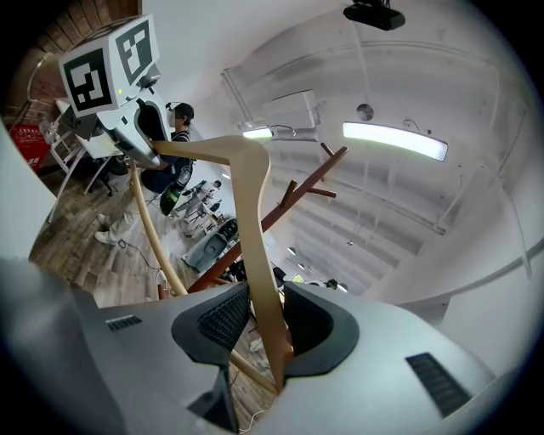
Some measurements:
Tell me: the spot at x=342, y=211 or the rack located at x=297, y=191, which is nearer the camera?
the rack located at x=297, y=191
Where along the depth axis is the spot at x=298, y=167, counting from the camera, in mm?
3306 millimeters
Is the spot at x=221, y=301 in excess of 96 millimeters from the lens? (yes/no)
no
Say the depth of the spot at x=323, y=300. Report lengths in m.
0.065 meters
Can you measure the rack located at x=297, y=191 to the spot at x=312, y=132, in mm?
1690 millimeters
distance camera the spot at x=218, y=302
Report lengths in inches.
2.6 inches
